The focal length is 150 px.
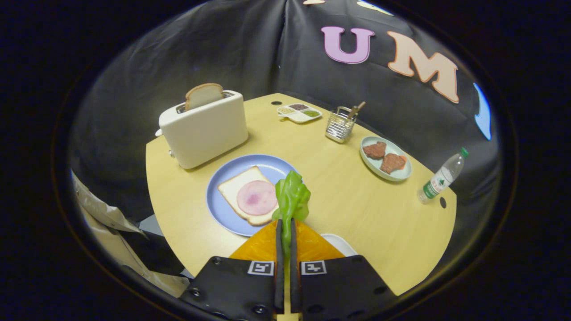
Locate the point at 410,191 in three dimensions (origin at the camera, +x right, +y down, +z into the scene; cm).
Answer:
(36.7, 8.7, 32.9)

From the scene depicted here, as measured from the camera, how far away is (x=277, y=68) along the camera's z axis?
76.9 cm

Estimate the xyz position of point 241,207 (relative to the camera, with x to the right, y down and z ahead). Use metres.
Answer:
(-0.090, 0.088, 0.253)

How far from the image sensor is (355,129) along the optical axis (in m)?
0.535

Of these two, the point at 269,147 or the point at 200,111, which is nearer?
the point at 200,111

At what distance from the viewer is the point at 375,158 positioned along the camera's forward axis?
406mm

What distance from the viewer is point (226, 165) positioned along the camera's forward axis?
319mm

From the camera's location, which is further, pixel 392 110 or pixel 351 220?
pixel 392 110

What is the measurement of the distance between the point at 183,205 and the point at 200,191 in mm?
61

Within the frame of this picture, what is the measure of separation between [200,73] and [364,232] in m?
0.970

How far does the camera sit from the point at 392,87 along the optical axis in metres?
0.440

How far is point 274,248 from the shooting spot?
0.297 feet

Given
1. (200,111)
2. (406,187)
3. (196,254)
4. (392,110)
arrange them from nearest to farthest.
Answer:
(196,254) → (200,111) → (406,187) → (392,110)

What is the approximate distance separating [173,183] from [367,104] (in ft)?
2.850

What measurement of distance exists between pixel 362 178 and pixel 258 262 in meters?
0.367

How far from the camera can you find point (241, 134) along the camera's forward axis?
38.6 cm

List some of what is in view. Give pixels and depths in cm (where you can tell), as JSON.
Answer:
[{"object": "white toaster", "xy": [202, 129], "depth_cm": 27.9}, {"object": "leafy greens", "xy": [291, 196]}, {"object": "worktop", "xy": [357, 209], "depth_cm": 29.7}, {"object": "blue plate", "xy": [223, 209], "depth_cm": 26.1}]

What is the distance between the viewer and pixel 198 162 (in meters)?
0.328
